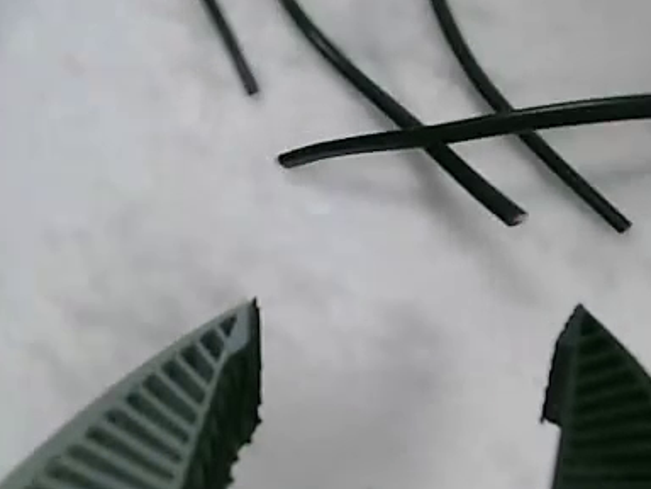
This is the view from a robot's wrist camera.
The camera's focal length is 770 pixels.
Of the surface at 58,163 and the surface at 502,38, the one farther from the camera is the surface at 58,163.
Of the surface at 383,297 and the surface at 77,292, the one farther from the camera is the surface at 77,292.
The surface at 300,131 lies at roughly 0.183 m from the camera.
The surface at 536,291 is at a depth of 0.170 m.
